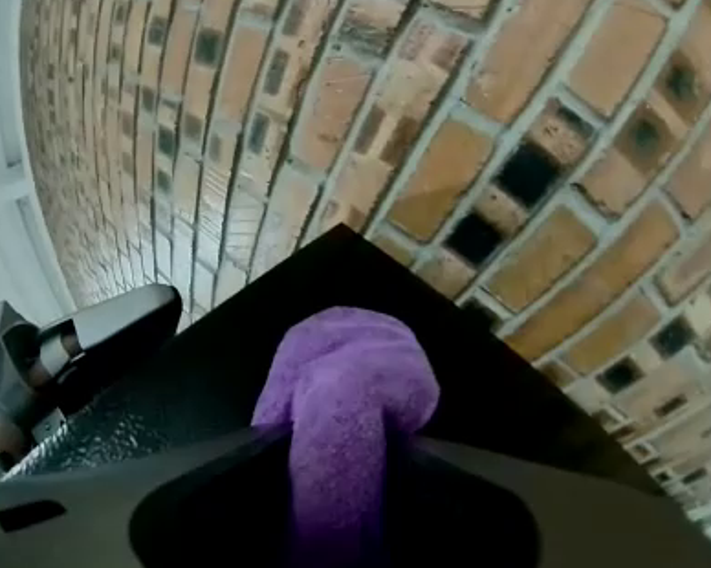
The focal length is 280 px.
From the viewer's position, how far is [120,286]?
27.64 inches

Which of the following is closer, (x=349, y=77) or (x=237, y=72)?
(x=349, y=77)

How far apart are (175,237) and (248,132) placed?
27.5cm

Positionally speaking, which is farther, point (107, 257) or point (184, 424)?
point (107, 257)

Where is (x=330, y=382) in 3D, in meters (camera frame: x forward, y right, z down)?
(0.097, -0.009, 0.036)

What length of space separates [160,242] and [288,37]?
1.459 feet

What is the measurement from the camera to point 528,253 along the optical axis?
23.7cm

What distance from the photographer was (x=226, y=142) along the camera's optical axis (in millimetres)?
300

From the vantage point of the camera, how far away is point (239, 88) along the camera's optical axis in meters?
0.258

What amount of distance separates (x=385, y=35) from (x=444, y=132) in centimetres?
9.8

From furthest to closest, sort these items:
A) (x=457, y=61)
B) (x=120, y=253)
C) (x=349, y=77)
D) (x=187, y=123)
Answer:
(x=120, y=253) → (x=187, y=123) → (x=349, y=77) → (x=457, y=61)

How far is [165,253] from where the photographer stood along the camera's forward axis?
0.477m

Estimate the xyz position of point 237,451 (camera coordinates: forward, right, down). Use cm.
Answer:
(6.7, -3.3, 4.8)

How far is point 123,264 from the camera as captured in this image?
60.5 cm

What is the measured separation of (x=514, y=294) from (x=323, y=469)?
0.826 feet

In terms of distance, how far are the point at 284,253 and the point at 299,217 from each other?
0.061 m

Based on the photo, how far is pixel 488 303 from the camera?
27.8 centimetres

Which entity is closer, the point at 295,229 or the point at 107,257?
the point at 295,229

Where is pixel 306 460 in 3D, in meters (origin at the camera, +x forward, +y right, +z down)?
(0.085, -0.016, 0.062)

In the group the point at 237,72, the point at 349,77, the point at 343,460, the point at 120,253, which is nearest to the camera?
the point at 343,460

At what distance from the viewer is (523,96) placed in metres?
0.177

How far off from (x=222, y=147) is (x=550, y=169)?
35.5cm

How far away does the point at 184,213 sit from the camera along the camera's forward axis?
398mm
